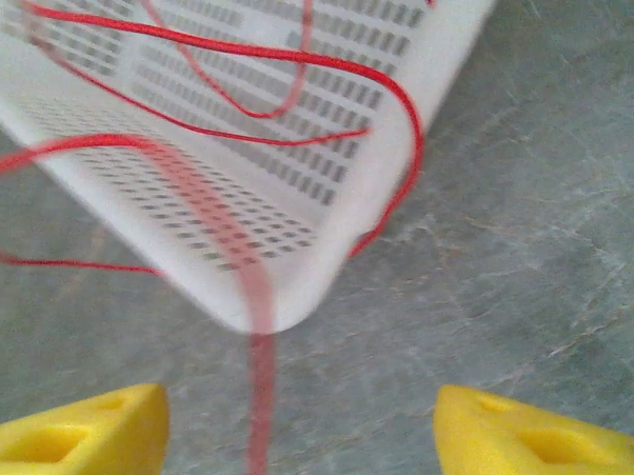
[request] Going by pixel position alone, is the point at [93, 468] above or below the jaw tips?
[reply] Below.
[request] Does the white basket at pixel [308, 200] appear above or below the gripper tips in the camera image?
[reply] Above.
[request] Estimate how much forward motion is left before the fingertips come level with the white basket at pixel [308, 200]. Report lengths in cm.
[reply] 18.4cm.
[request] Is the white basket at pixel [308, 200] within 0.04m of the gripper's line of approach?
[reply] Yep.
